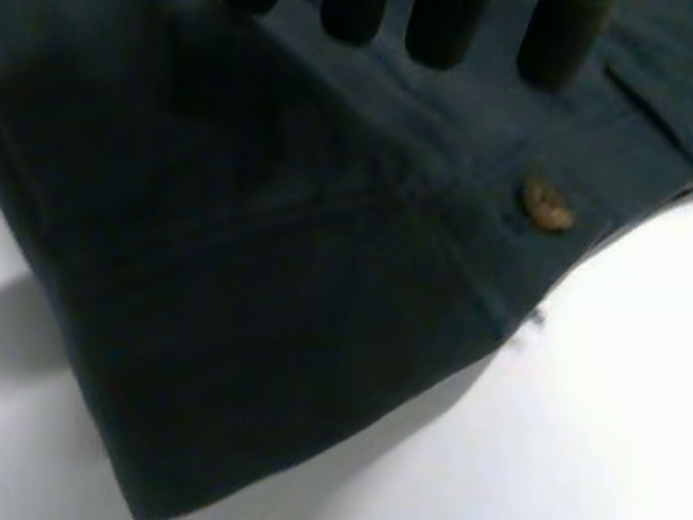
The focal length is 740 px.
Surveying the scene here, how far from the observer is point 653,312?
0.22 m

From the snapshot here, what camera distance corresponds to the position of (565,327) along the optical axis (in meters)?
0.20

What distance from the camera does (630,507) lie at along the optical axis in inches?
6.96

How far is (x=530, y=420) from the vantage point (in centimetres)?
18.1

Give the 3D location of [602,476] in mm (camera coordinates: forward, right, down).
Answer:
(179, 58, 50)

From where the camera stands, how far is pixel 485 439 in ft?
0.57

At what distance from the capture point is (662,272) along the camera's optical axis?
0.24 metres

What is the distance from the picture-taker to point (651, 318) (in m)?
0.22

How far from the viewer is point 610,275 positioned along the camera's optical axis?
0.23 meters

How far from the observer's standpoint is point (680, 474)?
0.19 meters
